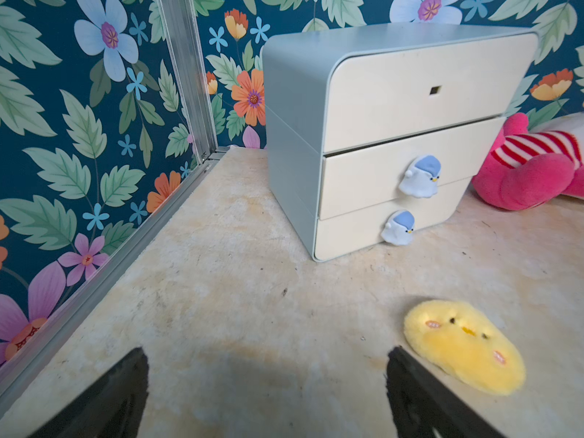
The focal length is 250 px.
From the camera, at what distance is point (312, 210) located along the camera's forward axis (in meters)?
0.22

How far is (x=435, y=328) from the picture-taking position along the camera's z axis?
0.579ft

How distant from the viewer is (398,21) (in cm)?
36.0

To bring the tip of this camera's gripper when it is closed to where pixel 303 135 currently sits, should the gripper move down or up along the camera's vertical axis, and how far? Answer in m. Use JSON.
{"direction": "up", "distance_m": 0.114}

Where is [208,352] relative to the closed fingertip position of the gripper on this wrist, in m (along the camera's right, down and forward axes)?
(-0.058, 0.045, 0.089)

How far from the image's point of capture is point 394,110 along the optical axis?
0.17 metres

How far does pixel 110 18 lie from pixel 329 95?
0.33 metres

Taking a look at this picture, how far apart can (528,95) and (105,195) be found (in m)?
0.62

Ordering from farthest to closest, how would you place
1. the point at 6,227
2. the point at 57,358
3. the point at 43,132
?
the point at 43,132
the point at 6,227
the point at 57,358

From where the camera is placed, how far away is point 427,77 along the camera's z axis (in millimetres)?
167

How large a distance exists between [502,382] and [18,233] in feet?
1.33

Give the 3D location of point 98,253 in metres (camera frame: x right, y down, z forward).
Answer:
(-0.252, 0.042, 0.301)

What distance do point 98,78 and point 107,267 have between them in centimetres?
21.6

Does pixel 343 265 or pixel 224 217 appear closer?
pixel 343 265

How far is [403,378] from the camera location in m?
0.09

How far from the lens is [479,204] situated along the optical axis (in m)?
0.32

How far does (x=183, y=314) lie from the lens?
0.21 meters

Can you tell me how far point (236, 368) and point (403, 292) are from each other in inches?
5.97

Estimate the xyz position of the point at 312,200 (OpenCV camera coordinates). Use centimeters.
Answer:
(1.7, -1.5, 21.5)

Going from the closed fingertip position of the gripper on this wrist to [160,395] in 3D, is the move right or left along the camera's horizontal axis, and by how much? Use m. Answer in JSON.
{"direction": "left", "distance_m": 0.084}

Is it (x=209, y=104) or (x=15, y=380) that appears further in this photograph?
(x=209, y=104)

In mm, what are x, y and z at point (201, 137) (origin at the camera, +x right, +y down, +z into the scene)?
(-186, -154, 488)

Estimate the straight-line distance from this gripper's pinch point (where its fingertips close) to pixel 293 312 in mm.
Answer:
115

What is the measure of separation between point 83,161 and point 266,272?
0.25 meters

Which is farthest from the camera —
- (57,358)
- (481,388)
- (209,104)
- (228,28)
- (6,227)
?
(209,104)

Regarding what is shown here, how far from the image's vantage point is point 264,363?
0.585ft

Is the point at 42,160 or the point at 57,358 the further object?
the point at 42,160
